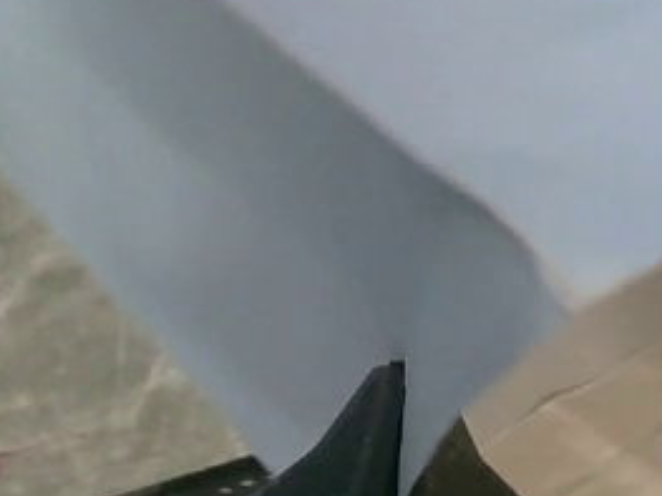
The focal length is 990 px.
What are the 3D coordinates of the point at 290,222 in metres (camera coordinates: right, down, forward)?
(-0.006, -0.004, 0.161)

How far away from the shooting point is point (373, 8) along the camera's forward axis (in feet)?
0.490

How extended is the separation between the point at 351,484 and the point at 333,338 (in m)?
0.066

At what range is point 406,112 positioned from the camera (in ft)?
0.435

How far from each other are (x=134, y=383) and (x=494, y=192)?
0.329 m

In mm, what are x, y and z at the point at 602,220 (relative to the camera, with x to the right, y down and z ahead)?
(33, -3, 116)

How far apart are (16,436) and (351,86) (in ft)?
1.038

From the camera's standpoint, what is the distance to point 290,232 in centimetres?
16.3

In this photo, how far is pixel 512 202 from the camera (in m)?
0.119

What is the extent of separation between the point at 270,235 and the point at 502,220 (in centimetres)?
5.9

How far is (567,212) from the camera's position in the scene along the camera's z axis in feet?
0.385

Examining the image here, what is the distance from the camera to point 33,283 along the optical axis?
39.7 cm

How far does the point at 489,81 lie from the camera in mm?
136

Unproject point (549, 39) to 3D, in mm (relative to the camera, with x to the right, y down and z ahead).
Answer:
(32, -31, 144)

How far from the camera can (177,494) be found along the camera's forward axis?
17.73 inches

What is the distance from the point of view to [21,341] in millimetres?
400
